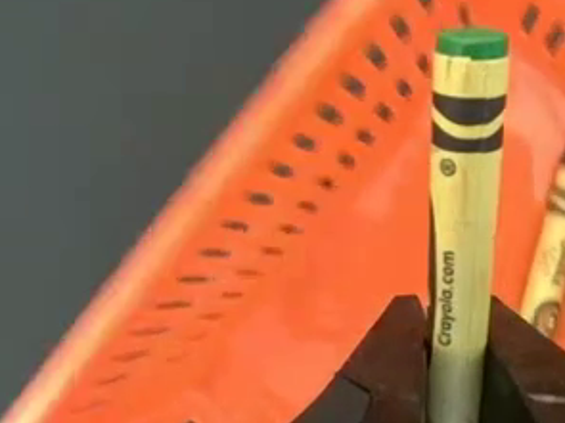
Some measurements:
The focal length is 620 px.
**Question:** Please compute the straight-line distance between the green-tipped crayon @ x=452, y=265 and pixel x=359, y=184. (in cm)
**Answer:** About 7.6 cm.

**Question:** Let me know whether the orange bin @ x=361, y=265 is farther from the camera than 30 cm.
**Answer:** No

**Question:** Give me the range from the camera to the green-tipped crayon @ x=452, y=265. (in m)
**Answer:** About 0.079 m.

